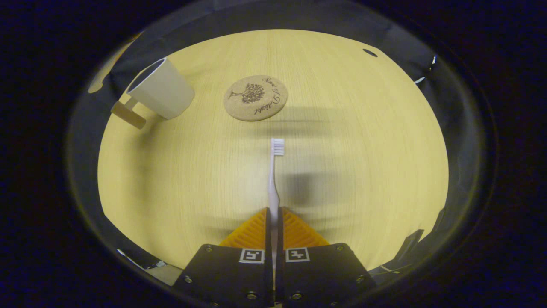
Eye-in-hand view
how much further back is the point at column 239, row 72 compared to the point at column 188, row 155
Estimated 0.028 m.
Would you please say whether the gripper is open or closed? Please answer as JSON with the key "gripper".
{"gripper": "closed"}
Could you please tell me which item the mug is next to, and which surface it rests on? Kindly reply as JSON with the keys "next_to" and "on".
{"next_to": "round coaster", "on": "table"}
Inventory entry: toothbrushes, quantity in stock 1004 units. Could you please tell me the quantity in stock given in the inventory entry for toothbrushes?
The inventory entry lists 1004 units in stock.
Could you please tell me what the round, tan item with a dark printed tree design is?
A cork coaster
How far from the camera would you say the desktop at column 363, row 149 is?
The desktop at column 363, row 149 sits about 0.157 m away.
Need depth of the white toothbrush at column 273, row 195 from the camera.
Roughly 0.149 m.
